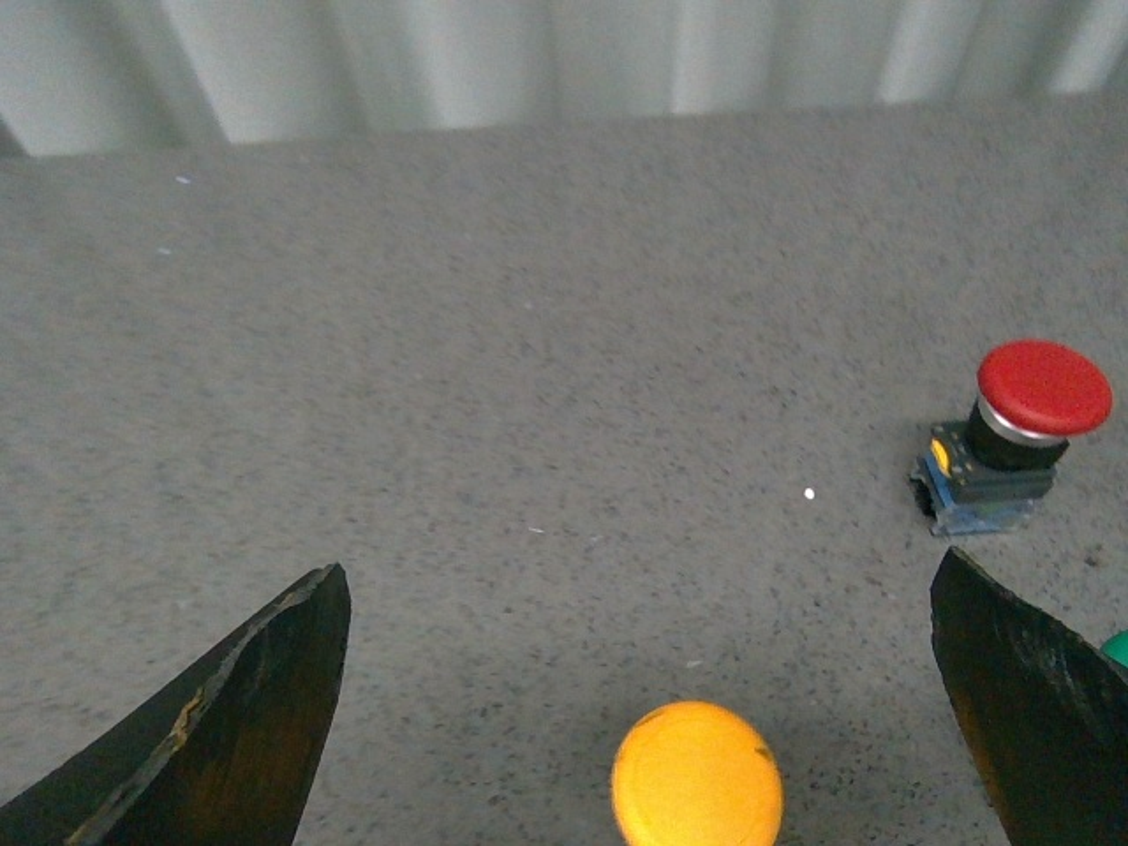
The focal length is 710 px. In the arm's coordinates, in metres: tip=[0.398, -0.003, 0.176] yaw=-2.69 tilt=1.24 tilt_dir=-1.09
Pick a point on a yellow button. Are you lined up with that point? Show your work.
Yellow button: pixel (695, 779)
Going straight down, the gripper lands at: (621, 751)
Offset right in the picture ≈ 0.017 m
Offset up in the picture ≈ -0.007 m
Picture right, in the arm's axes = (cos(yaw), sin(yaw)) = (cos(-2.69), sin(-2.69)) = (-0.900, -0.436)
Picture up, in the arm's axes = (-sin(yaw), cos(yaw)) = (0.436, -0.900)
Move = offset right * picture right + offset up * picture up = 0.017 * (-0.900, -0.436) + (-0.007) * (0.436, -0.900) = (-0.018, -0.001) m
New position = tip + move = (0.398, -0.003) + (-0.018, -0.001) = (0.380, -0.004) m
Distance to move = sqrt((-0.018)^2 + (-0.001)^2) = 0.018 m
Lined up (within 0.02 m)? 0.018 < 0.02, so yes
